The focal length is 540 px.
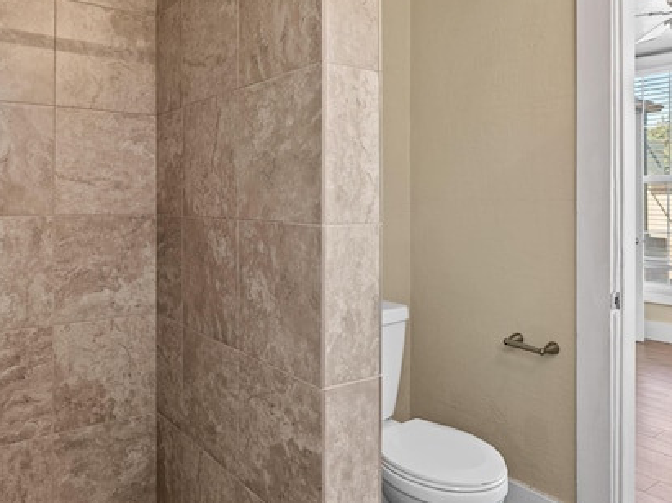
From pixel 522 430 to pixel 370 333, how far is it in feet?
3.94

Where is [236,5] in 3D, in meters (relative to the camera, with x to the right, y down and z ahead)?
(-0.27, -0.66, 1.39)

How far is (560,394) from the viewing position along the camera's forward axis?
2.07 metres

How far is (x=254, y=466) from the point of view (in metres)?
1.39

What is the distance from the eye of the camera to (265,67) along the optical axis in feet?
4.26

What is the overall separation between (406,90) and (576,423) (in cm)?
149

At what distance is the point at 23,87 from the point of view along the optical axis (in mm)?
1507

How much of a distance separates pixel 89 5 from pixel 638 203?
5.08 m

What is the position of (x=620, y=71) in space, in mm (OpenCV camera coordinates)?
(910, -590, 1854)

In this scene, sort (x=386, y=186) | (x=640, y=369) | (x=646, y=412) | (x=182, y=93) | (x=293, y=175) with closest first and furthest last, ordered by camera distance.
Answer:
(x=293, y=175) → (x=182, y=93) → (x=386, y=186) → (x=646, y=412) → (x=640, y=369)

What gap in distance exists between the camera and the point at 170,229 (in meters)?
1.74

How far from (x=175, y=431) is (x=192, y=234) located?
66 cm

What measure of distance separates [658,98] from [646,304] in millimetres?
1882

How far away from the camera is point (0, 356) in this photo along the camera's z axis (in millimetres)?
1529

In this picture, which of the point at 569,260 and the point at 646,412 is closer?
the point at 569,260

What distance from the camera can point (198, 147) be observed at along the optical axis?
5.15 feet

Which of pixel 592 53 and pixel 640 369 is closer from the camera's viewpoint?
pixel 592 53

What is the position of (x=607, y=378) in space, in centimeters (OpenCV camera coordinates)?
(87, 41, 192)

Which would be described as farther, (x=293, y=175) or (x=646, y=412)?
(x=646, y=412)

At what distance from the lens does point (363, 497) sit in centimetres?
127

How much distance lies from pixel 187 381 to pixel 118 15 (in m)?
1.21

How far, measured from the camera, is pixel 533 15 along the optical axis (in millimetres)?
2049

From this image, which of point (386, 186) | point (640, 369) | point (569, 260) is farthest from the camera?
point (640, 369)
